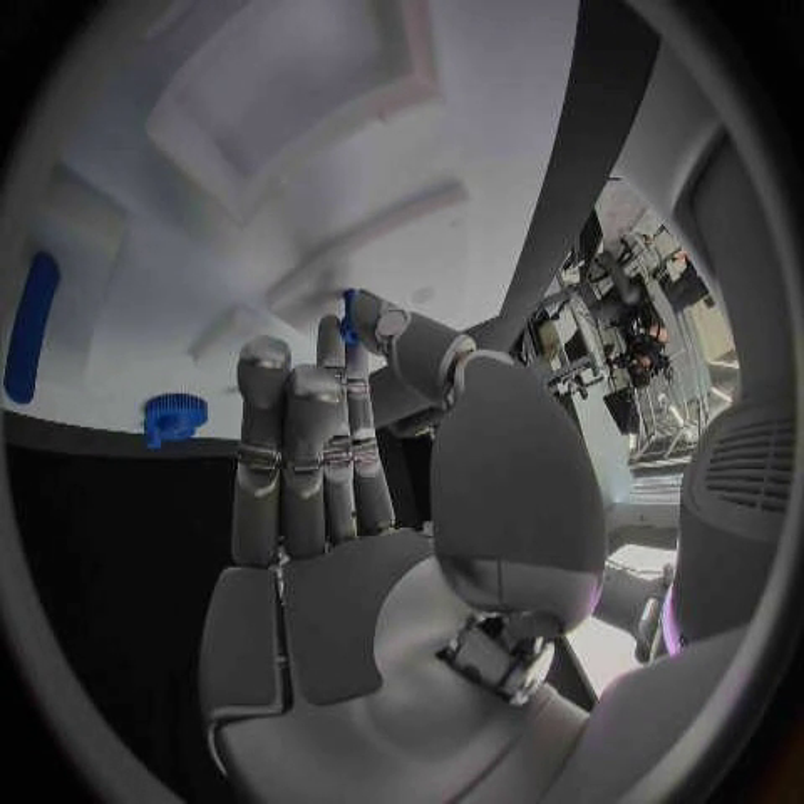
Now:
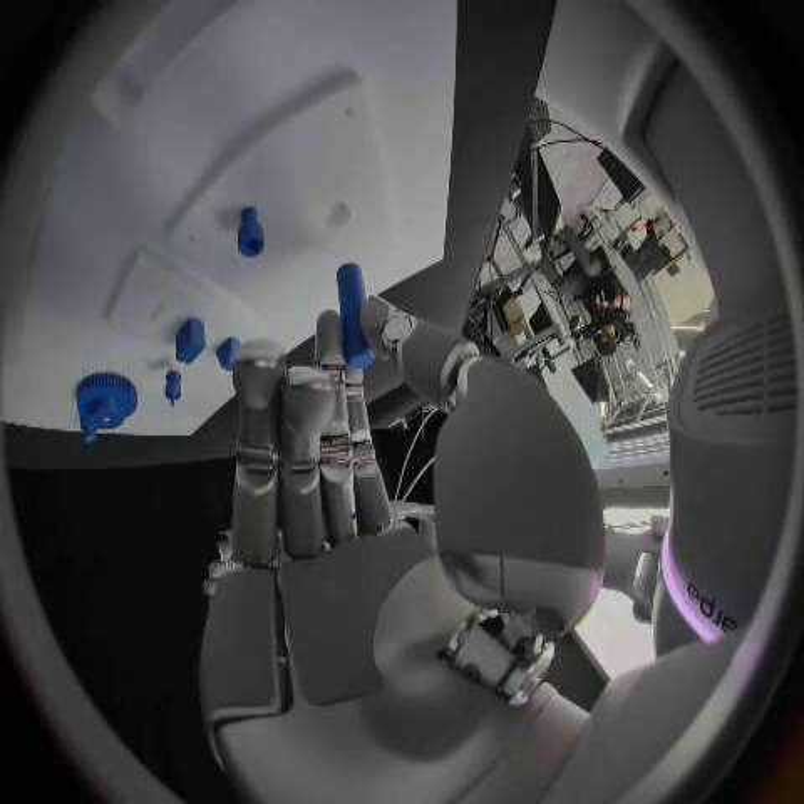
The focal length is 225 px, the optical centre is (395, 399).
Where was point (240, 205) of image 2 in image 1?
[342, 285]
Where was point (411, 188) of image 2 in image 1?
[485, 270]
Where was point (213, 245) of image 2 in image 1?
[310, 311]
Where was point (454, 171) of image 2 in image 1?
[523, 254]
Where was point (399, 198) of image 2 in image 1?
[474, 277]
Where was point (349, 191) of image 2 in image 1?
[436, 275]
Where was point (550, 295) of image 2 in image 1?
[586, 319]
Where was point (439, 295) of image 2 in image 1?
[489, 340]
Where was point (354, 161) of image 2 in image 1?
[446, 253]
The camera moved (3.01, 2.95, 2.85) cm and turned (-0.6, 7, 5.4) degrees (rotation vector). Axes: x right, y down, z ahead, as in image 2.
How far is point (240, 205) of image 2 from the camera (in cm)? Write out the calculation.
Match in image 1: (342, 285)
Lens distortion: too large to triangulate
Depth by eye ~ 7.9 cm
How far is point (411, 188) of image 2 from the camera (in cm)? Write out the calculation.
Match in image 1: (485, 270)
Lens distortion: too large to triangulate
Depth by eye ~ 12.4 cm
